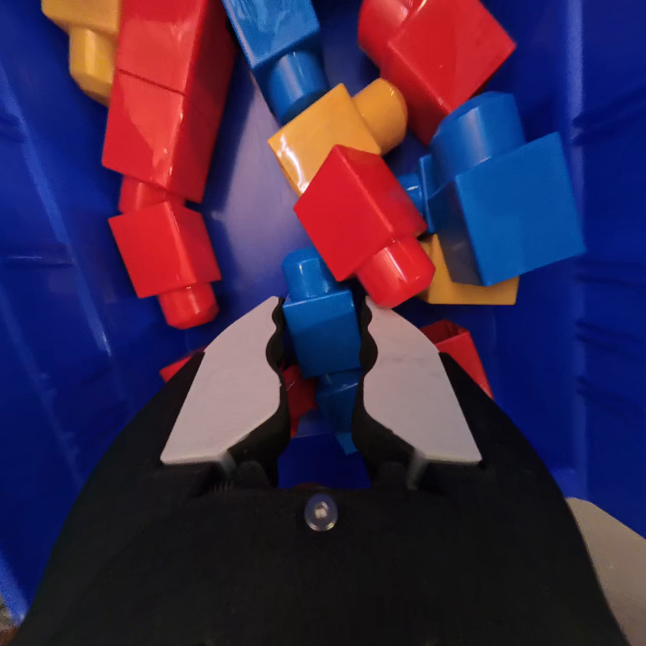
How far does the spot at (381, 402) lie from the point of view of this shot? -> 7.4 centimeters
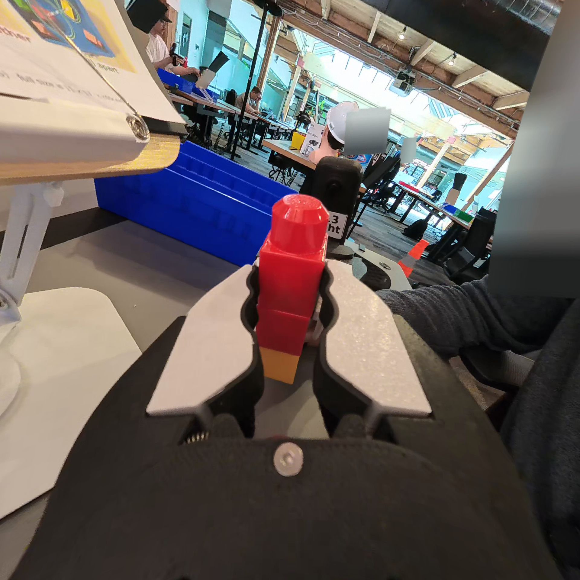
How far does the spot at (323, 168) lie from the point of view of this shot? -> 23.0 centimeters
